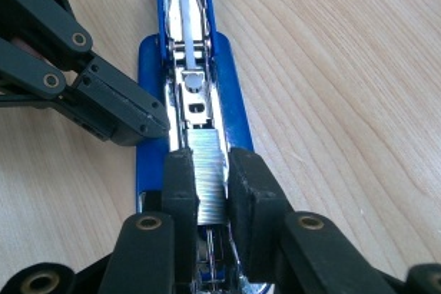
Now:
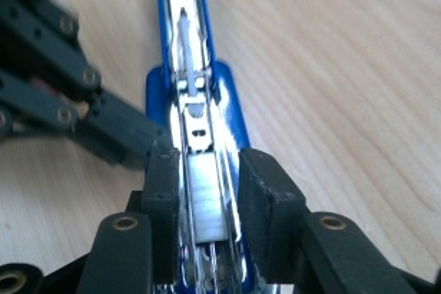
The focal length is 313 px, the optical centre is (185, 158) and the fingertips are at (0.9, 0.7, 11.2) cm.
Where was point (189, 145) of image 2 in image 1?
[186, 118]
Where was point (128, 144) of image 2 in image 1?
[120, 116]
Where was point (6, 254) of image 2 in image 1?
out of view
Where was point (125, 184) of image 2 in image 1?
[115, 159]
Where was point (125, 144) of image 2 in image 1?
[117, 116]
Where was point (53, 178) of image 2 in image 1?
[36, 151]
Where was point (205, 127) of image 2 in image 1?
[203, 101]
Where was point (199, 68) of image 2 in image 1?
[198, 38]
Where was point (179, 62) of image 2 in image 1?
[176, 30]
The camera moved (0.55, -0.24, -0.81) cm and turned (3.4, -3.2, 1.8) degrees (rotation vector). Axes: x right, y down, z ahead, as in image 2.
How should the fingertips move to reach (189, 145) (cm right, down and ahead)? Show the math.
Match in image 1: (186, 118)
Lens distortion: small
With the camera's turn undone = (186, 118) rotated by (-3.4, 3.2, -1.8) degrees = (202, 136)
Parallax in x = 202 - 189 = 13 px
Pixels from centre = 202 - 185 = 17 px
Depth = (focal length * move right - pixels from centre * move ahead) / parallax = (313 * 0.55 - 17 * (-0.81)) / 13 = (172.15 - (-13.77)) / 13 = 185.92 / 13 = 14.3 cm
Right of the camera = (x - centre x) * depth / focal length = (189 - 185) * 14.3 / 313 = 0.2 cm
Down from the camera = (y - centre y) * depth / focal length = (145 - 158) * 14.3 / 313 = -0.6 cm
From the fingertips = (right, down, depth) - fingertips = (0.2, -0.6, 14.3) - (0.9, 0.7, 11.2) = (-0.7, -1.3, 3.1) cm
If I closed now, would that point be between the fingertips? no
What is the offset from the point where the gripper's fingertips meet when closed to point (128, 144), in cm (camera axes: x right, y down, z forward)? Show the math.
Match in image 1: (120, 116)
Lens distortion: small
With the camera's turn undone = (120, 116) rotated by (-3.4, 3.2, -1.8) degrees = (137, 137)
Parallax in x = 137 - 128 = 9 px, too small to triangulate
Depth by eye: about 12.7 cm
Right of the camera = (x - centre x) * depth / focal length = (128 - 185) * 12.7 / 313 = -2.3 cm
Down from the camera = (y - centre y) * depth / focal length = (144 - 158) * 12.7 / 313 = -0.6 cm
From the fingertips = (right, down, depth) - fingertips = (-2.3, -0.6, 12.7) - (0.9, 0.7, 11.2) = (-3.2, -1.3, 1.5) cm
If I closed now, would that point be between the fingertips? no
